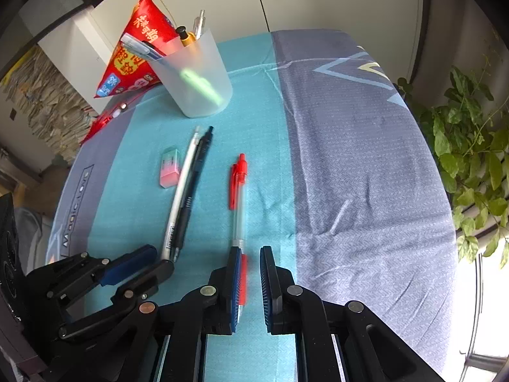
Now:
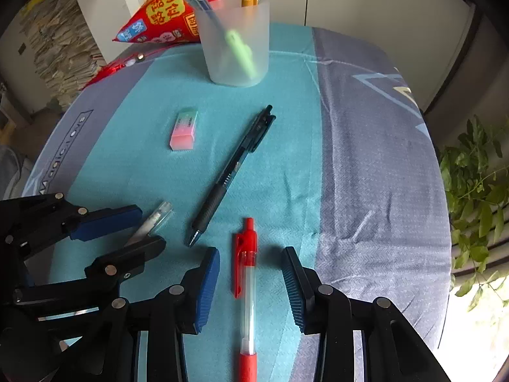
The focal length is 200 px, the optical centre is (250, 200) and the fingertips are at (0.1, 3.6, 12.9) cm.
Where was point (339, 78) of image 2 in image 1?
[300, 77]
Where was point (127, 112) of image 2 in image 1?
[122, 161]
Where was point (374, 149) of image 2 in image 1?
[343, 137]
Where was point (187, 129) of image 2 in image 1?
[171, 167]
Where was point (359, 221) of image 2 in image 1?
[336, 213]
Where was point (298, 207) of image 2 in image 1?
[273, 214]
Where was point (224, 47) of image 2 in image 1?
[184, 85]
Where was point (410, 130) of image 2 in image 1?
[382, 105]
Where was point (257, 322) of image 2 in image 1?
[254, 322]
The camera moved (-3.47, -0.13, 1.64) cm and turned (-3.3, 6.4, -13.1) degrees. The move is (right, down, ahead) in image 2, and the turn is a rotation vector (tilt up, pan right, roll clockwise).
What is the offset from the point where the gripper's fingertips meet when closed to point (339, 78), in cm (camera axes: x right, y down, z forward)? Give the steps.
Same point in image 1: (300, 77)
Lens distortion: too large to triangulate
Depth ≈ 19.7 cm
Right of the camera ≈ 11.1 cm
Down from the camera ≈ -15.2 cm
Offset = (right, down, depth) - fingertips = (11.1, -15.2, 19.7) - (0.1, 3.6, 12.9) = (11.0, -18.8, 6.8) cm
If I closed now, would that point be between the fingertips? no
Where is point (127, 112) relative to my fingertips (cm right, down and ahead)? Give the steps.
Same point in image 1: (122, 161)
Lens distortion: too large to triangulate
Depth ≈ 19.5 cm
Right of the camera ≈ -15.2 cm
Down from the camera ≈ -10.9 cm
Offset = (right, down, depth) - fingertips = (-15.2, -10.9, 19.5) - (0.1, 3.6, 12.9) = (-15.3, -14.5, 6.6) cm
If I closed now, would that point be between the fingertips? no
